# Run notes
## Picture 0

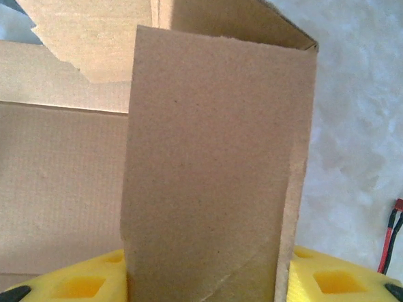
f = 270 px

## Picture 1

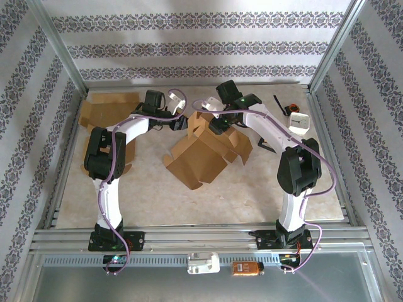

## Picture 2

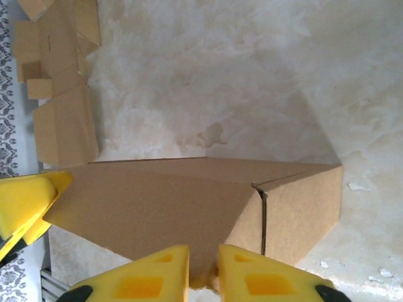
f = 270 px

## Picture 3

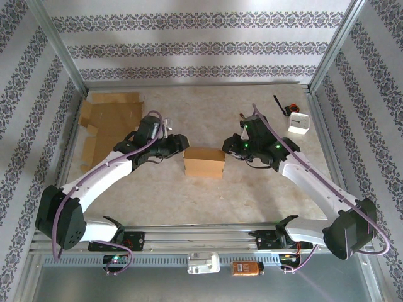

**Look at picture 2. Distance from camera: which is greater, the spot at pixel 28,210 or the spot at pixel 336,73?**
spot at pixel 336,73

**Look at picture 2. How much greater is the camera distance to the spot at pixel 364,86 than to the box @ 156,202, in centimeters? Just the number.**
7.5

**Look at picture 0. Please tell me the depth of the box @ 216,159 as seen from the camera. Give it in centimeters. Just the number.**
6.9

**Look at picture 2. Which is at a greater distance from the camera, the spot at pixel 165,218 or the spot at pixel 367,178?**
spot at pixel 367,178

